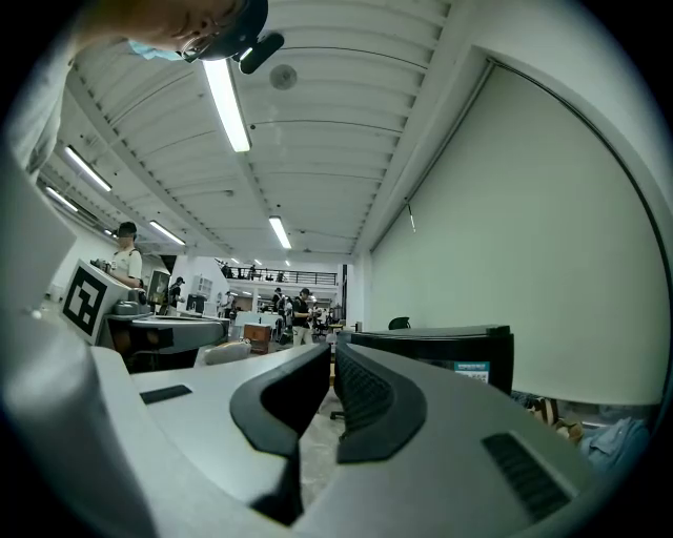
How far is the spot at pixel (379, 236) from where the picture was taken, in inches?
~114.8 in
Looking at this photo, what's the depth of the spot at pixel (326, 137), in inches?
~57.5 in
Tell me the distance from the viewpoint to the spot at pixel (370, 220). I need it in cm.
~275.7 cm
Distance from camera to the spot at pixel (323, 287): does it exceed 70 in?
Yes
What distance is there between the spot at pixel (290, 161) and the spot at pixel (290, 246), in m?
~1.855 m
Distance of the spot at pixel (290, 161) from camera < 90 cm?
No
